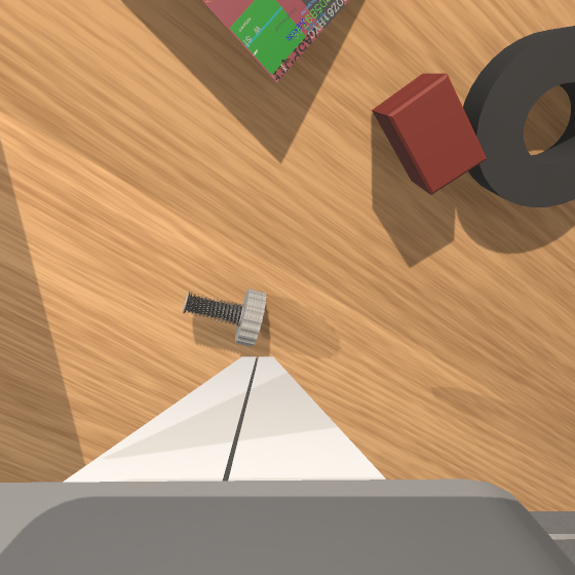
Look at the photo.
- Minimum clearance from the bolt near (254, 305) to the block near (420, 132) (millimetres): 89 mm
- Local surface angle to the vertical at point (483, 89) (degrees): 0 degrees
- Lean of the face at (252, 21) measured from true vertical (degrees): 70 degrees
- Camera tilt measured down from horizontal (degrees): 63 degrees
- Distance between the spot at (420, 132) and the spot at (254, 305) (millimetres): 106 mm
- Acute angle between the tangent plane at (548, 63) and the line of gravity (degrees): 90 degrees
